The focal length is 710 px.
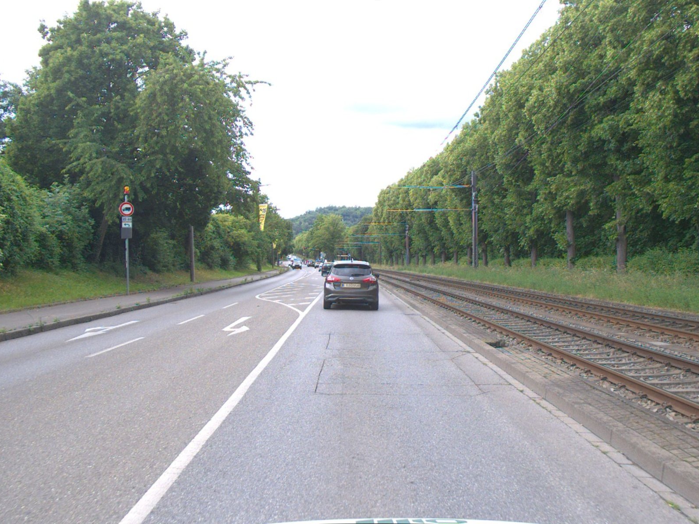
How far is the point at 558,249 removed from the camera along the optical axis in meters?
48.0

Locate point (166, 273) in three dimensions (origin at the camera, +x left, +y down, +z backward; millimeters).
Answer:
(12138, 704, -47246)

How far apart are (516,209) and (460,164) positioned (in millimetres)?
15088

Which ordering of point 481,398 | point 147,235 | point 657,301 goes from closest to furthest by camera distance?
point 481,398, point 657,301, point 147,235

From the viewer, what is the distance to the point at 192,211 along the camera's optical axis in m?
40.7

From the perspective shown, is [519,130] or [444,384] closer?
[444,384]

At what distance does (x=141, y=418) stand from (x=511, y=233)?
5212 centimetres

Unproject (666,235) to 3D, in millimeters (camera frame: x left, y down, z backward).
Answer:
(-14958, -1214, -32779)

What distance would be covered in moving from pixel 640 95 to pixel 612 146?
15.1ft

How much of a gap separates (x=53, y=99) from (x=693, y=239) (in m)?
31.9

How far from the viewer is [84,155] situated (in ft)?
110

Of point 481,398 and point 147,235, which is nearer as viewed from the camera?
point 481,398

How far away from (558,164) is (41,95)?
1105 inches

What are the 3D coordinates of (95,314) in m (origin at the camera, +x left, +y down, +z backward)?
(7.45, 1.46, -21.00)

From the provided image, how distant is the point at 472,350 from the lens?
40.4 feet

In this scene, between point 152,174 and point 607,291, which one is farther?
point 152,174

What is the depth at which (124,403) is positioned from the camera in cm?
747

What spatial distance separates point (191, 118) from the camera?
32.9m

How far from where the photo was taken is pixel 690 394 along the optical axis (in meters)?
8.89

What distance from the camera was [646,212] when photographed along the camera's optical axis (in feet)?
104

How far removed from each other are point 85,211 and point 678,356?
1121 inches

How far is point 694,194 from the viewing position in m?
25.3

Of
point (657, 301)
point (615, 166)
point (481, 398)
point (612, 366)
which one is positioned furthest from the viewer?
point (615, 166)
